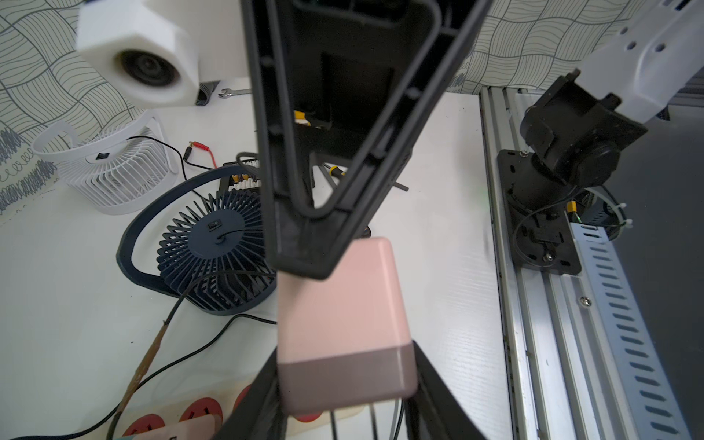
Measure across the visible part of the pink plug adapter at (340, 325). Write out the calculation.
Real size ~ 4.1 cm
Edge pixels: (278, 336), (405, 314)
Apparent size = sqrt((405 - 278)**2 + (336 - 314)**2) = 129 px
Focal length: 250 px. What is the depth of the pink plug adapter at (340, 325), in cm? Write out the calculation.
Depth = focal length * real size / apparent size = 250 * 4.1 / 129 = 7.9 cm
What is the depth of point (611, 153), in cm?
22.8
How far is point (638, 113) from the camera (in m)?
0.205
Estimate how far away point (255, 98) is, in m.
0.063
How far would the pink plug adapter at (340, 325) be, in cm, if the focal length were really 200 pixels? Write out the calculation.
Depth = focal length * real size / apparent size = 200 * 4.1 / 129 = 6.4 cm
